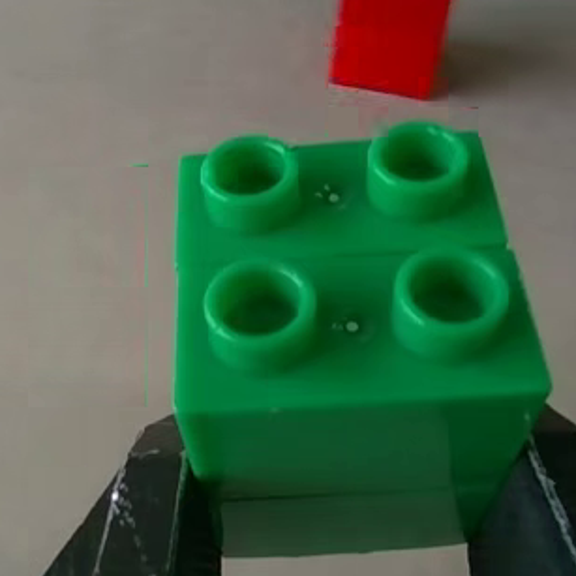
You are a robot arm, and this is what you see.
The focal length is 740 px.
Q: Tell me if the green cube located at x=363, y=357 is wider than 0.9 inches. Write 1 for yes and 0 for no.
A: 1
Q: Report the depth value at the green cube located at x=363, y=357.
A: approximately 6.9 centimetres
